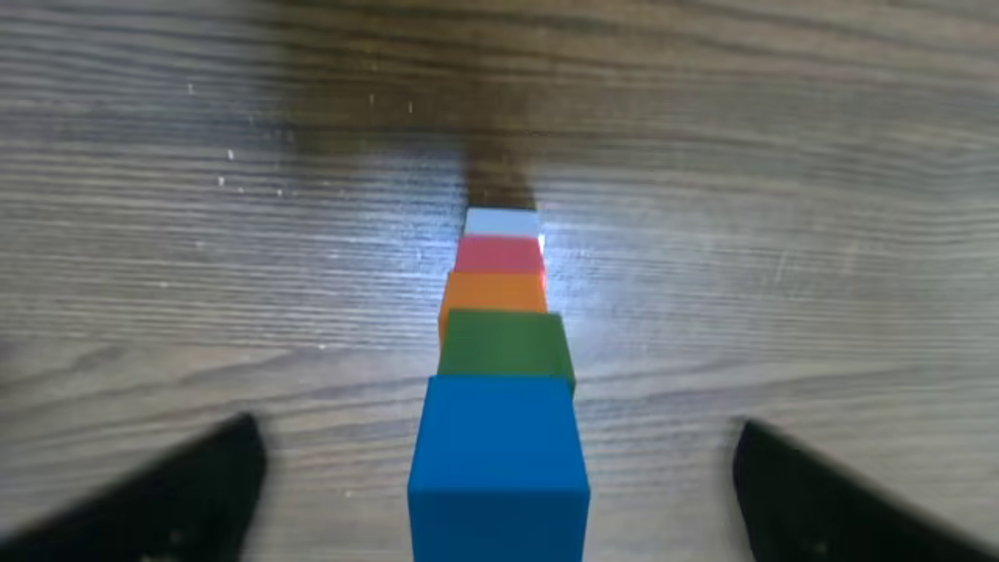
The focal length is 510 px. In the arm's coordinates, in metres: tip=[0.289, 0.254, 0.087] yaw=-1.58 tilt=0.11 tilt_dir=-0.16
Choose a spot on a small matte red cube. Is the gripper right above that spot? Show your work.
Small matte red cube: at (490, 255)
Spot straight below the gripper: (498, 443)
Offset right in the image ≈ -0.002 m
Offset up in the image ≈ 0.018 m
Image right, in the arm's axes = (cos(yaw), sin(yaw)) = (cos(-1.58), sin(-1.58)) = (-0.009, -1.000)
Image up, in the arm's axes = (-sin(yaw), cos(yaw)) = (1.000, -0.009)
Move = offset right × image right + offset up × image up = -0.002 × (-0.009, -1.000) + 0.018 × (1.000, -0.009) = (0.018, 0.002) m
Target = tip + move = (0.289, 0.254) + (0.018, 0.002) = (0.307, 0.256) m
Length of the move = √(0.018² + 0.002²) = 0.018 m
Lined up (within 0.02 m)? 0.018 < 0.02, so yes
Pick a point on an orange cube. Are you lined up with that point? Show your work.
Orange cube: at (487, 291)
Spot straight below the gripper: (498, 443)
Offset right in the image ≈ -0.003 m
Offset up in the image ≈ 0.017 m
Image right, in the arm's axes = (cos(yaw), sin(yaw)) = (cos(-1.58), sin(-1.58)) = (-0.009, -1.000)
Image up, in the arm's axes = (-sin(yaw), cos(yaw)) = (1.000, -0.009)
Move = offset right × image right + offset up × image up = -0.003 × (-0.009, -1.000) + 0.017 × (1.000, -0.009) = (0.017, 0.003) m
Target = tip + move = (0.289, 0.254) + (0.017, 0.003) = (0.306, 0.257) m
Length of the move = √(0.017² + 0.003²) = 0.017 m
Lined up (within 0.02 m)? 0.017 < 0.02, so yes
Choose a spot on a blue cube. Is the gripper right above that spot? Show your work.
Blue cube: at (525, 434)
Spot straight below the gripper: (498, 443)
Offset right in the image ≈ 0.004 m
Offset up in the image ≈ 0.011 m
Image right, in the arm's axes = (cos(yaw), sin(yaw)) = (cos(-1.58), sin(-1.58)) = (-0.009, -1.000)
Image up, in the arm's axes = (-sin(yaw), cos(yaw)) = (1.000, -0.009)
Move = offset right × image right + offset up × image up = 0.004 × (-0.009, -1.000) + 0.011 × (1.000, -0.009) = (0.011, -0.004) m
Target = tip + move = (0.289, 0.254) + (0.011, -0.004) = (0.300, 0.250) m
Length of the move = √(0.011² + (-0.004)²) = 0.012 m
Lined up (within 0.02 m)? 0.012 < 0.02, so yes
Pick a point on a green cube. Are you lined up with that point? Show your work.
Green cube: at (497, 342)
Spot straight below the gripper: (498, 443)
Offset right in the image ≈ 0.000 m
Offset up in the image ≈ 0.015 m
Image right, in the arm's axes = (cos(yaw), sin(yaw)) = (cos(-1.58), sin(-1.58)) = (-0.009, -1.000)
Image up, in the arm's axes = (-sin(yaw), cos(yaw)) = (1.000, -0.009)
Move = offset right × image right + offset up × image up = 0.000 × (-0.009, -1.000) + 0.015 × (1.000, -0.009) = (0.015, 0.000) m
Target = tip + move = (0.289, 0.254) + (0.015, 0.000) = (0.304, 0.254) m
Length of the move = √(0.015² + 0.000²) = 0.015 m
Lined up (within 0.02 m)? 0.015 < 0.02, so yes
